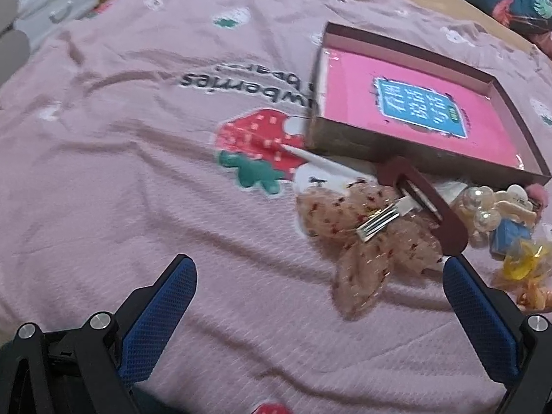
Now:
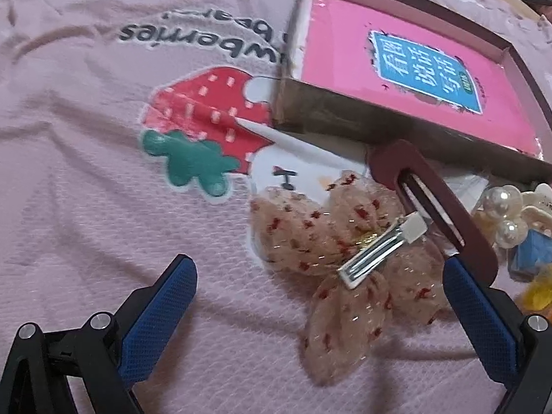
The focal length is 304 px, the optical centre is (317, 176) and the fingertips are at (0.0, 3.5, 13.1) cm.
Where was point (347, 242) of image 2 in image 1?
[362, 214]
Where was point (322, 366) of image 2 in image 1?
[348, 304]
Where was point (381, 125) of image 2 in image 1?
[384, 148]
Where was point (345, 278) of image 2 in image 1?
[361, 234]
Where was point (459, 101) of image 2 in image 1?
[447, 129]
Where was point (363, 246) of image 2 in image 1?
[371, 216]
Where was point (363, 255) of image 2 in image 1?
[372, 221]
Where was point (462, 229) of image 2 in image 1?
[444, 215]
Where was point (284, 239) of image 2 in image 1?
[320, 218]
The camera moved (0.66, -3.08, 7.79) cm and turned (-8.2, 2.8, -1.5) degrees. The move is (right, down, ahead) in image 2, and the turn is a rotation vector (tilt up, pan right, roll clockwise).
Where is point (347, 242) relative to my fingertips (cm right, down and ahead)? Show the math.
In image 1: (362, 214)
Lens distortion: small
Without the rotation = (362, 214) rotated by (8.2, -2.8, 1.5) degrees = (346, 171)
Shift in y = 171 - 242 = -71 px
Pixels from centre = 171 - 176 = -5 px
Depth = (focal length × move down - pixels from centre × move ahead) / shift = (304 × (-3.08) - (-5) × 7.79) / (-71) = (-936.32 - (-38.95)) / (-71) = -897.37 / (-71) = 12.6 cm
Right of the camera = (x - centre x) × depth / focal length = (347 - 317) × 12.6 / 304 = 1.2 cm
Down from the camera = (y - centre y) × depth / focal length = (242 - 176) × 12.6 / 304 = 2.7 cm
From the fingertips = (right, down, depth) - fingertips = (1.2, 2.7, 12.6) - (0.0, 3.5, 13.1) = (1.2, -0.8, -0.5) cm
Between the fingers? yes
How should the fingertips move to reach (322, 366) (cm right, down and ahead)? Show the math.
In image 1: (348, 304)
Lens distortion: too large to triangulate
Estimated depth ≈ 11.5 cm
Right of the camera ≈ 0.2 cm
Down from the camera ≈ 8.4 cm
From the fingertips = (right, down, depth) - fingertips = (0.2, 8.4, 11.5) - (0.0, 3.5, 13.1) = (0.2, 4.9, -1.6) cm
Between the fingers? no
